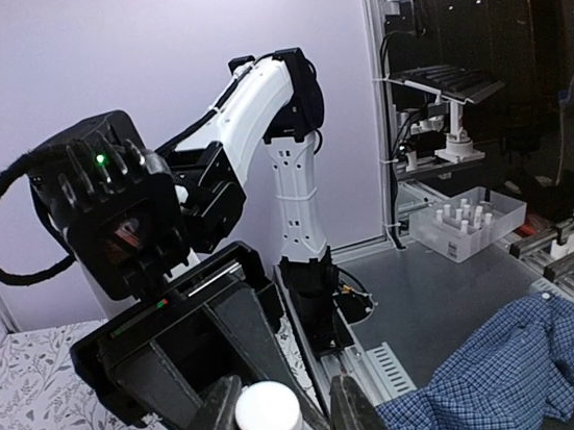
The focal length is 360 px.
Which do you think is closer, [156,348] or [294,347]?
[156,348]

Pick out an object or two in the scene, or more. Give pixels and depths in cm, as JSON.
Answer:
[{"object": "white cap", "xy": [269, 419], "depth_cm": 7.3}]

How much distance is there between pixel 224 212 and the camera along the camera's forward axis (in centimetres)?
26.5

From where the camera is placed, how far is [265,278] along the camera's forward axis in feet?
0.57

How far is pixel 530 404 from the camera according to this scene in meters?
0.31

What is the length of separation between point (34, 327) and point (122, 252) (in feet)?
3.09

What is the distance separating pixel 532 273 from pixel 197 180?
687mm

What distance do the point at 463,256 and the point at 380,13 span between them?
54.6 centimetres

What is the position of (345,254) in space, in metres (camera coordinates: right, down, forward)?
(0.136, 0.092, 0.817)

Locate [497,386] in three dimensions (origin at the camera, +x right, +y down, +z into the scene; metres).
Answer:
(0.247, 0.202, 0.334)

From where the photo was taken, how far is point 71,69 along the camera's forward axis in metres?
0.57

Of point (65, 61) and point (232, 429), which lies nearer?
point (232, 429)

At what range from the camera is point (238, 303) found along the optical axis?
0.451ft

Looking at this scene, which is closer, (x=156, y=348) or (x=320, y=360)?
(x=156, y=348)

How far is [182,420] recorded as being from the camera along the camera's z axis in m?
0.10

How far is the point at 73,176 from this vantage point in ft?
0.26

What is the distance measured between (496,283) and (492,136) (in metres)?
2.92

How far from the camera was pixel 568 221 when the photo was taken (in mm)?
706
